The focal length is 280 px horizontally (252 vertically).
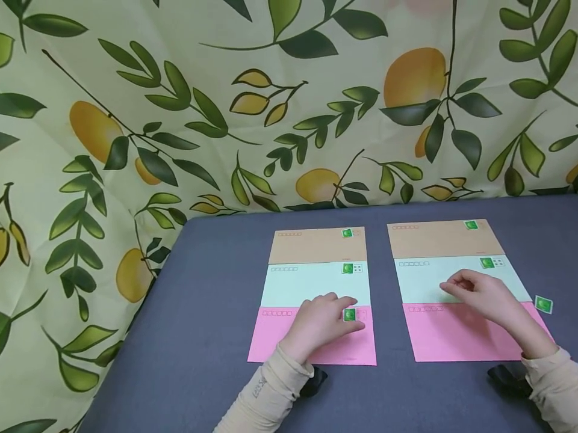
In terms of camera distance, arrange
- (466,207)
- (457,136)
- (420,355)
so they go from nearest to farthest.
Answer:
(420,355) < (457,136) < (466,207)

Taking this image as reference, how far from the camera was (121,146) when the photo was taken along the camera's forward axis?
595mm

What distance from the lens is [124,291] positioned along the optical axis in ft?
1.824

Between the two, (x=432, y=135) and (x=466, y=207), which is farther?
(x=466, y=207)

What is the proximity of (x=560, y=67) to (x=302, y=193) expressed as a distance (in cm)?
53.7

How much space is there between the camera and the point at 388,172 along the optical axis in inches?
23.94

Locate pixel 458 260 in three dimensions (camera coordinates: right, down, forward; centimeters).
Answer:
(34.8, 10.1, 54.4)

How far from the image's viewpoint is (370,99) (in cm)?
48.5

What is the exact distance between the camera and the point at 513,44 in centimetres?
41.0

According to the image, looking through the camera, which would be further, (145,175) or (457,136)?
(145,175)

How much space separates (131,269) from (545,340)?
0.682m

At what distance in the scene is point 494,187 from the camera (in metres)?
0.631

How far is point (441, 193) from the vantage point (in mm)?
653

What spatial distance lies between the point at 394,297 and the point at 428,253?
0.138 meters

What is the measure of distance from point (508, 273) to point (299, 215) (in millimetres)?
481

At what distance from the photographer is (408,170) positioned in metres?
0.599

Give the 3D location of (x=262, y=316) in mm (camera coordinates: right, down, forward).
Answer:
(-49, 218, 550)

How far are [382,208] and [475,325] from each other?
348 mm

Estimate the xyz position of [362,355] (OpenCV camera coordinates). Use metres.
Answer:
(0.122, 0.257, 0.453)

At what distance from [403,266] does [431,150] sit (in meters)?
0.279

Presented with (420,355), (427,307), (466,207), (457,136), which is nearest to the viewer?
(420,355)

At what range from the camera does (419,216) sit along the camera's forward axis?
0.649 metres

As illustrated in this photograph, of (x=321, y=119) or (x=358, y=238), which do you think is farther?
(x=358, y=238)
